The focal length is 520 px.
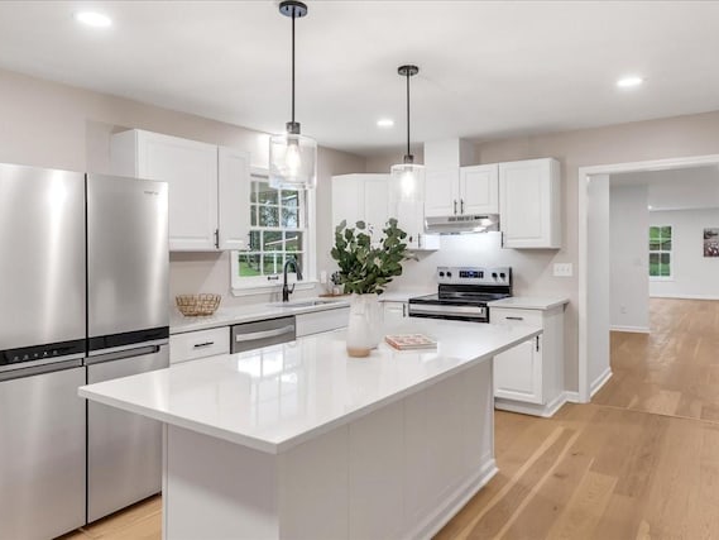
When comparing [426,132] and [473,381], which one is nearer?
[473,381]

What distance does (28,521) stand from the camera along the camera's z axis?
244cm

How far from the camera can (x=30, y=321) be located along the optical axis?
7.95 feet

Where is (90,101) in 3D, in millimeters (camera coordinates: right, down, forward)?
(-1718, -1075, 3397)

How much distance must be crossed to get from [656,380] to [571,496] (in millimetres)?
3126

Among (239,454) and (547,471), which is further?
(547,471)

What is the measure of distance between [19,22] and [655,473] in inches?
163

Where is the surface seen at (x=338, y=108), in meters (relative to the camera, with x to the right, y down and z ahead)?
(-0.16, -1.19, 3.85)

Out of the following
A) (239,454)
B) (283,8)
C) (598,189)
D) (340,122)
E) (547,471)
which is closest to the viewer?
(239,454)

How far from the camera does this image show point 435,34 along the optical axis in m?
2.56

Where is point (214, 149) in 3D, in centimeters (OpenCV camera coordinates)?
(-104, -86, 377)

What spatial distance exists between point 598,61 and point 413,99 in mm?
1217

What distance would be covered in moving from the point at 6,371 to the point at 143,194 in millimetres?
1069

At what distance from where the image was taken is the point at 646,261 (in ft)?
27.1

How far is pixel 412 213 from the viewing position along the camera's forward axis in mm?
5083

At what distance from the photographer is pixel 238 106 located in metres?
3.79

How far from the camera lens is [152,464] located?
295 cm

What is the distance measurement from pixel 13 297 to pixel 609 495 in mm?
3173

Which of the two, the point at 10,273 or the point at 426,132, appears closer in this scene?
the point at 10,273

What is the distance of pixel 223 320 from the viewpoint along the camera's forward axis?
11.3 feet

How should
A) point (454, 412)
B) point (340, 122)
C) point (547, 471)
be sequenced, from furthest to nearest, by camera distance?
point (340, 122), point (547, 471), point (454, 412)

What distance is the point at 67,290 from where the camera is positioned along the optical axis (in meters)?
2.55

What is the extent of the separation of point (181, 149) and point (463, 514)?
2.82 m
